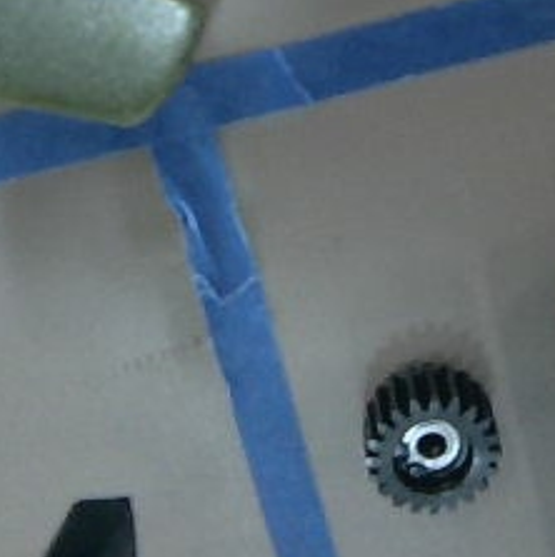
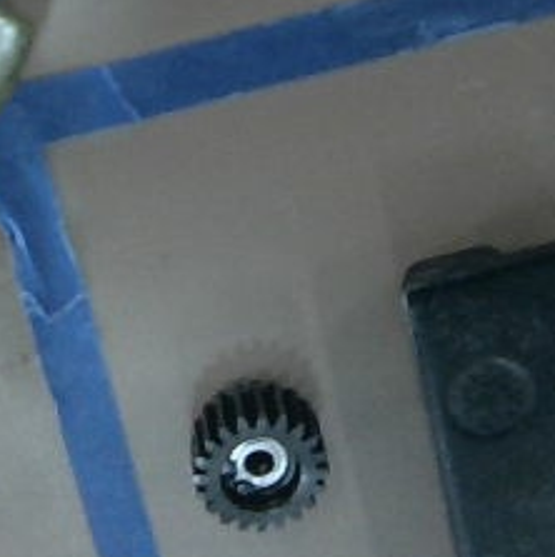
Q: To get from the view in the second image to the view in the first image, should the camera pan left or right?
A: left
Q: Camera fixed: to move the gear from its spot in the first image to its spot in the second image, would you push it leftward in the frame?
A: yes
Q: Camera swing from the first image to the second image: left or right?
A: right
